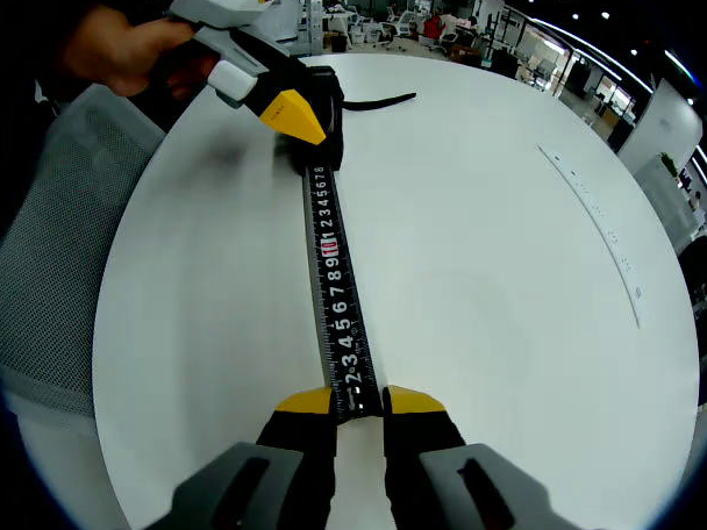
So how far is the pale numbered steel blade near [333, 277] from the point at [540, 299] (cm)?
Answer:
Approximately 15.9 centimetres.
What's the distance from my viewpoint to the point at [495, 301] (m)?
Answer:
Looks like 0.149 metres.
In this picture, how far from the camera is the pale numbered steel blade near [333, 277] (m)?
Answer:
0.136 metres, roughly.
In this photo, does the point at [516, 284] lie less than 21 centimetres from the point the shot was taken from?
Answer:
Yep.
